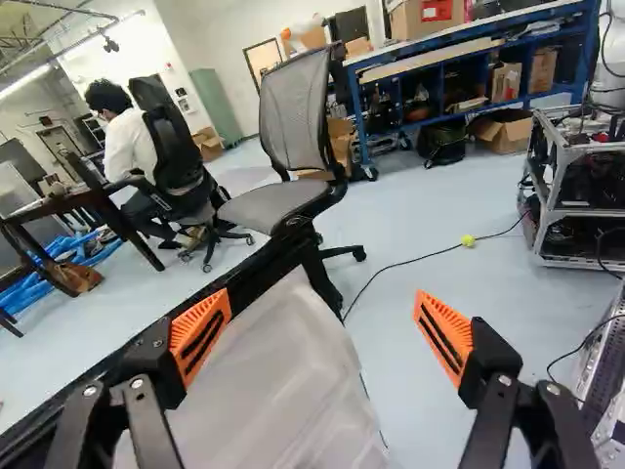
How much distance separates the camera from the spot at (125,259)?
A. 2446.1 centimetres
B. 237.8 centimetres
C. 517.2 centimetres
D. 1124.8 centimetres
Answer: B. 237.8 centimetres
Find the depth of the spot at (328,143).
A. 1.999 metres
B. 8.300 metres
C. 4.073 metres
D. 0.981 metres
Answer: D. 0.981 metres
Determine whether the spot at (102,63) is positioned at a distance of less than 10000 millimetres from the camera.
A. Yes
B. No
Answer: A. Yes
